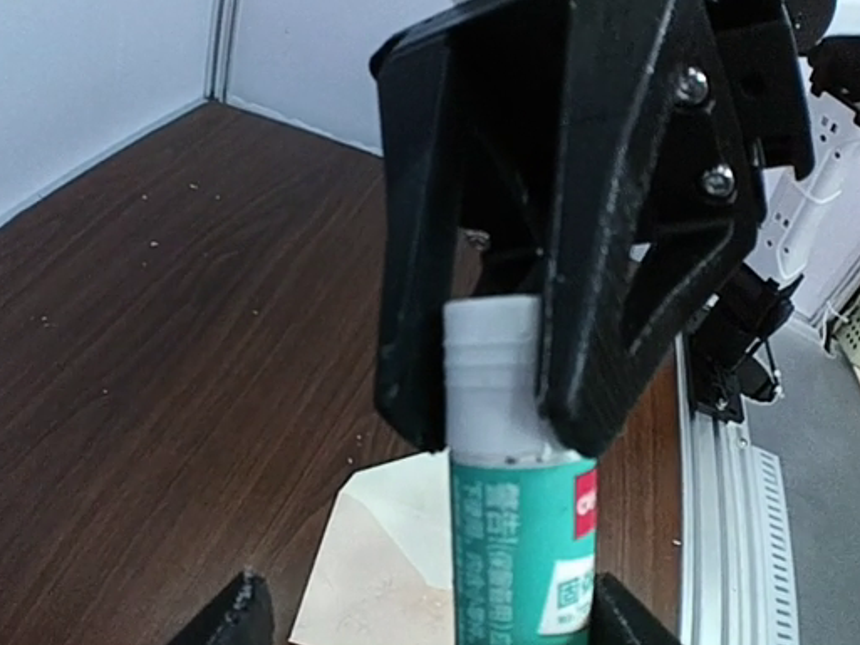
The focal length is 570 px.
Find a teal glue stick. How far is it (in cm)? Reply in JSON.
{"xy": [523, 491], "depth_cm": 7.3}
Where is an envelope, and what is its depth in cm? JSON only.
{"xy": [378, 603], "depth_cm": 31.8}
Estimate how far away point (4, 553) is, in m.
0.264
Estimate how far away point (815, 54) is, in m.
0.344
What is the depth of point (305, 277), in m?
0.524
